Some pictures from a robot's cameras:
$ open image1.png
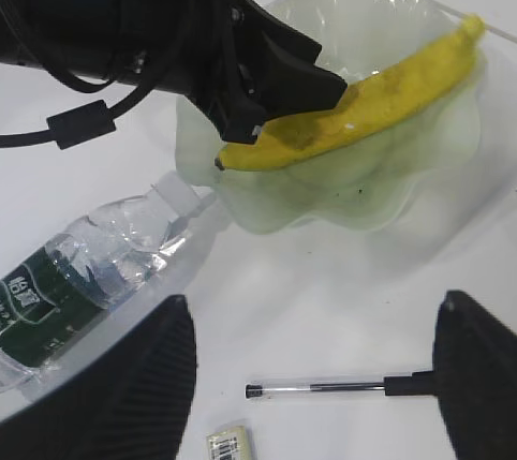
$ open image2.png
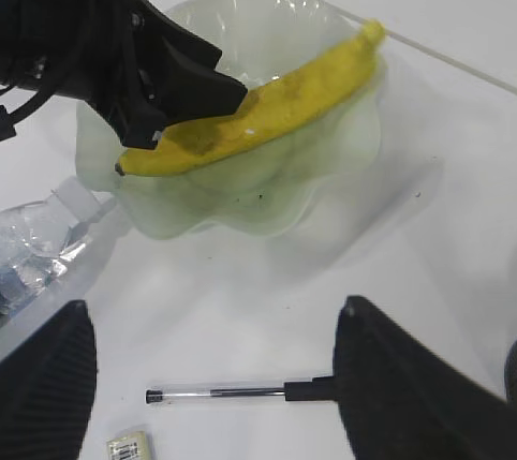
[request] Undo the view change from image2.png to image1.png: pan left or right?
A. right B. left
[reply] A
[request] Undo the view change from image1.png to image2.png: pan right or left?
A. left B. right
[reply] A
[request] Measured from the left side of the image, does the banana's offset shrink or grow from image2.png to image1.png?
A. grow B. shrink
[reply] A
